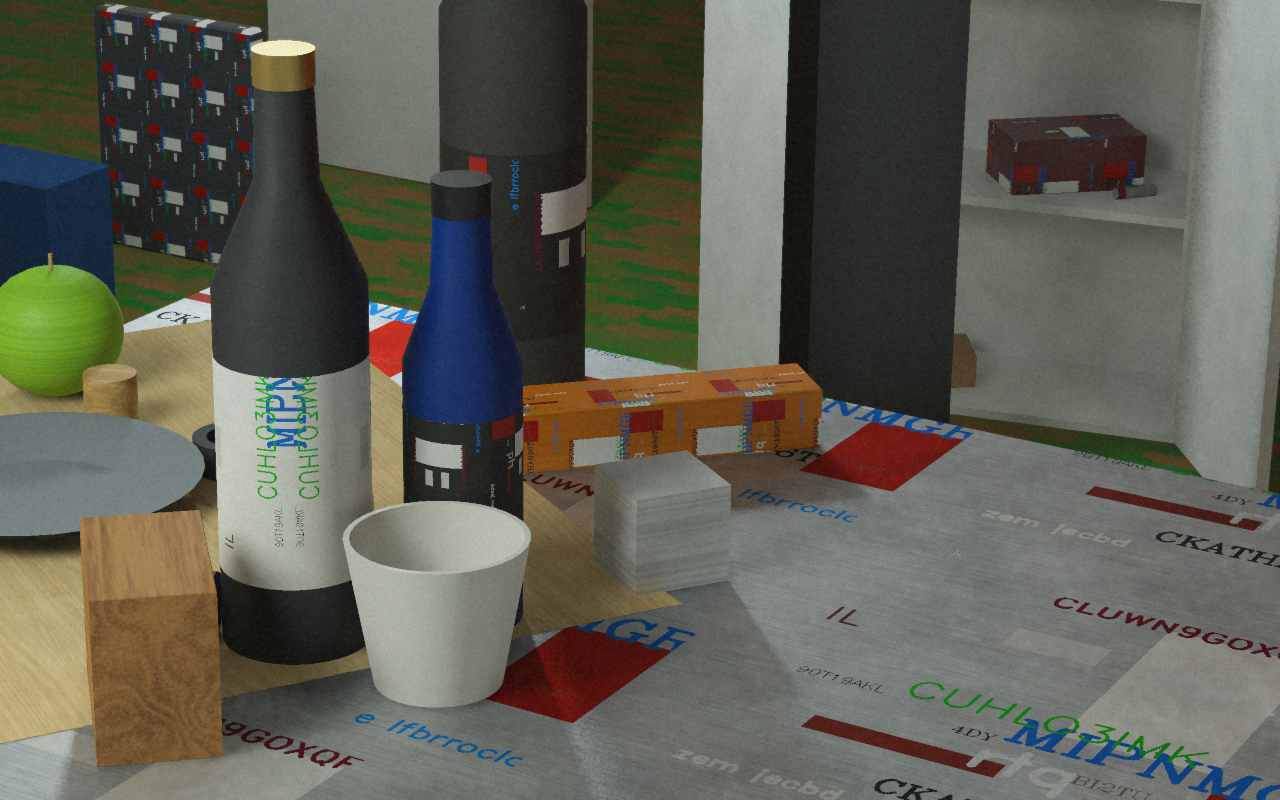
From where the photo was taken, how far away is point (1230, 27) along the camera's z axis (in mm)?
3302

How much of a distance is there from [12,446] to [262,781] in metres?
0.430

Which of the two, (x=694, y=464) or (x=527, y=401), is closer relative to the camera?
(x=694, y=464)

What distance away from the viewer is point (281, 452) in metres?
1.507

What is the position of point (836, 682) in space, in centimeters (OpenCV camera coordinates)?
(9.6, 13.8, 153.7)

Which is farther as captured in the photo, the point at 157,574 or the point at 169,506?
the point at 169,506

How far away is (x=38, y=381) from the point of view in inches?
73.37

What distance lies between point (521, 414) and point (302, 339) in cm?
13.0

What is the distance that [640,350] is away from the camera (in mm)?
3822

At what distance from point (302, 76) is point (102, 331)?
1.449ft

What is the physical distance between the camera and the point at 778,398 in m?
1.813

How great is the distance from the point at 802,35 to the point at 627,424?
1134 mm

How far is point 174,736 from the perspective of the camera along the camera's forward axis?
4.737 feet

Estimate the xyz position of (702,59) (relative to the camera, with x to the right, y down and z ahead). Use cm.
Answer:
(10.2, -55.8, 515.9)

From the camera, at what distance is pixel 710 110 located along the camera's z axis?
11.735ft

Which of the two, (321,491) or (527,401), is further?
(527,401)

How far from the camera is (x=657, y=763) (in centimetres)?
145.3
